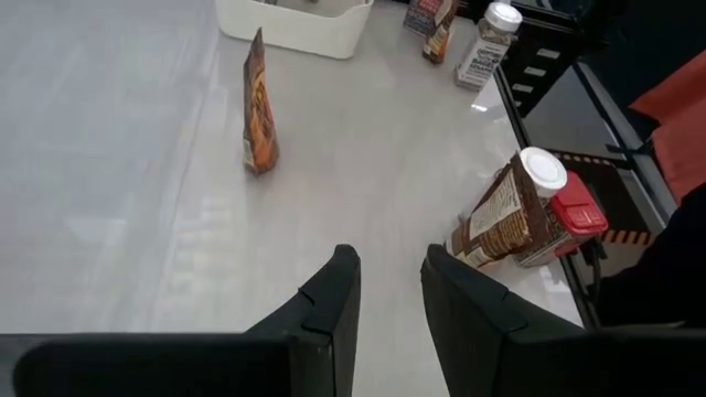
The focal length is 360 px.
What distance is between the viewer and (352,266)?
8.9 cm

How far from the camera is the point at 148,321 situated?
266mm

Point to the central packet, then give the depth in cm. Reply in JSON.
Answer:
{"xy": [257, 105], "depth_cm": 29.8}

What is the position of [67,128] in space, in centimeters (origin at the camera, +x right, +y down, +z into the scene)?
(-27.4, -7.0, 33.6)

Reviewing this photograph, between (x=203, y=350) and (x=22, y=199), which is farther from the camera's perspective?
(x=22, y=199)

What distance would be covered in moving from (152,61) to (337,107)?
218mm

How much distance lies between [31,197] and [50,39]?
0.211 m

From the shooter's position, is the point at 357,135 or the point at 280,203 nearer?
the point at 280,203

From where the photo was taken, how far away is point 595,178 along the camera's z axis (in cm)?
176.2

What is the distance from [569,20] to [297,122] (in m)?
0.611

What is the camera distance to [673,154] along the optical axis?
169.4 centimetres

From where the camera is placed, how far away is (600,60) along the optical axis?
2.219 meters

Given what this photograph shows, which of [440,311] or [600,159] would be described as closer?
[440,311]

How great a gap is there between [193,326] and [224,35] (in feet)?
1.205

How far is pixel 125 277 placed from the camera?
10.96 inches

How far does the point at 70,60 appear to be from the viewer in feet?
1.247

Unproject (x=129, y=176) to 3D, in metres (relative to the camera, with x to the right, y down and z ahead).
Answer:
(-0.207, -0.023, 0.324)

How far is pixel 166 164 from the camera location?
34.0 centimetres
